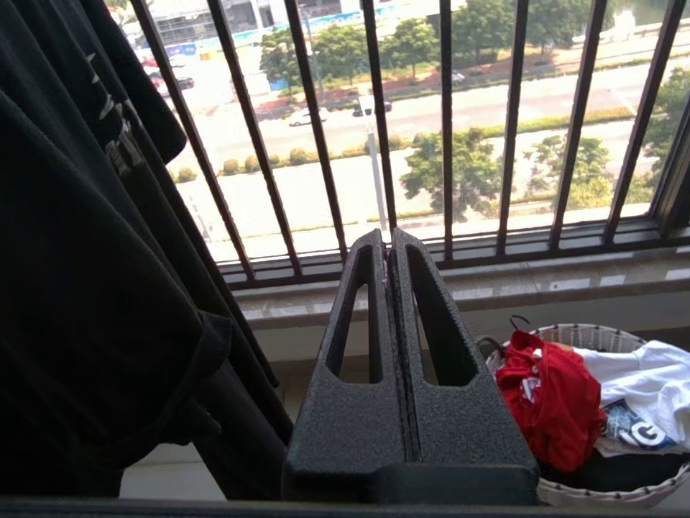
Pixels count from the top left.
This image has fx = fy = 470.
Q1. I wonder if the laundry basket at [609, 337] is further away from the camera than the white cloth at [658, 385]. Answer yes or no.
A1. yes

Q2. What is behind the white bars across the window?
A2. The bars are dark, with a road and trees behind them.

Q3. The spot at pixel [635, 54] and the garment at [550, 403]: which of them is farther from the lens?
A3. I think the spot at pixel [635, 54].

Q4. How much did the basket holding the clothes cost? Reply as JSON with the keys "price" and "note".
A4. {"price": null, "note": "The photo can't show what the basket cost."}

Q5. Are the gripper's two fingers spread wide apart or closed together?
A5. The gripper's two fingers are closed together.

